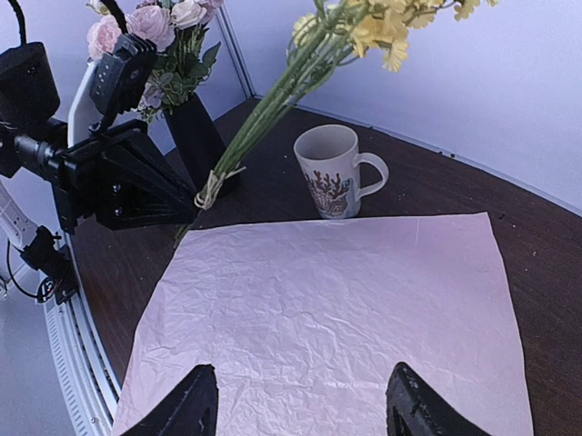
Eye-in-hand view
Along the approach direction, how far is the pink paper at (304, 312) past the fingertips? Approx. 25.9 centimeters
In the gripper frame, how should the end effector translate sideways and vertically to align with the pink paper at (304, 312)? 0.9 centimeters to the right, 19.9 centimeters down
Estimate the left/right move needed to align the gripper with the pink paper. 0.9 centimeters to the right
